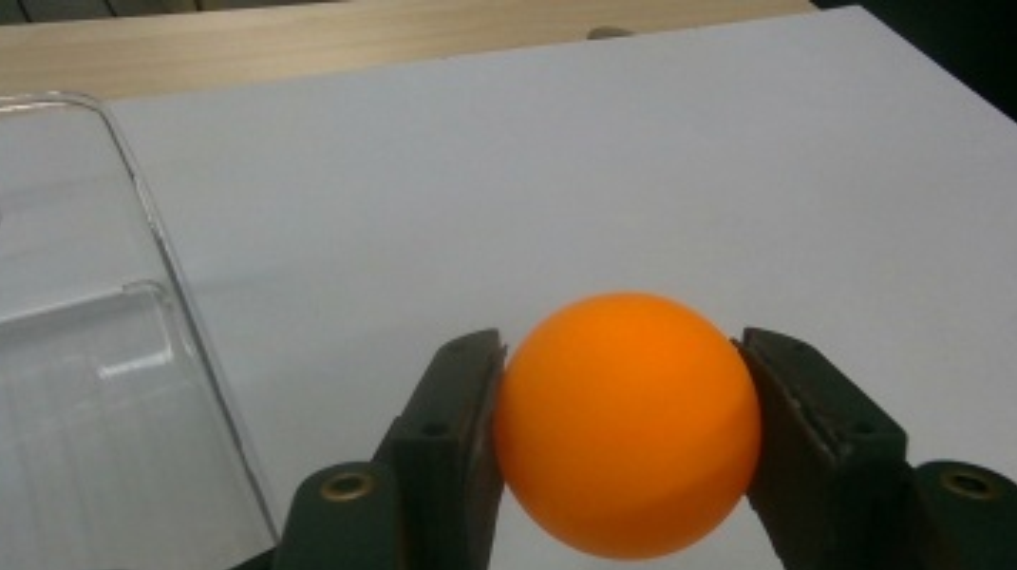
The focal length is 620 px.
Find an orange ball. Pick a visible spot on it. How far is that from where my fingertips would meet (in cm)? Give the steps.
Where the fingertips would meet: pixel (614, 383), depth ~ 11.4 cm
Orange ball: pixel (625, 411), depth ~ 6.9 cm
Ahead = object depth - fingertip depth = 6.9 - 11.4 = -4.5 cm
Right of the fingertips ~ -0.3 cm
Down from the fingertips ~ 0.0 cm
Total distance = sqrt(ahead**2 + right**2 + down**2) = sqrt((-4.5)**2 + (-0.3)**2 + 0.0**2) = 4.5 cm
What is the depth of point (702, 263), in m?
0.300
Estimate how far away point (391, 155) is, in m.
0.293
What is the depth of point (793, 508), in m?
0.075
